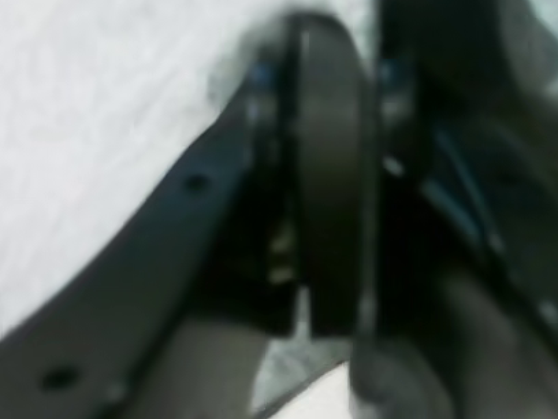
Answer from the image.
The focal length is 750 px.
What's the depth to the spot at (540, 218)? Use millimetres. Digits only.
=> 75
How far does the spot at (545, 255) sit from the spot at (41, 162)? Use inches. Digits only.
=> 8.4
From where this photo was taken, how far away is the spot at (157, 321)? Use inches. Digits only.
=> 2.7
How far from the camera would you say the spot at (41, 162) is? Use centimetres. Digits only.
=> 25.8
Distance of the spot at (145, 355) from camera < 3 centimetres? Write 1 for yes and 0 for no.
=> 0
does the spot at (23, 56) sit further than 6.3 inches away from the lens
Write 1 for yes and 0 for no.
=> 1
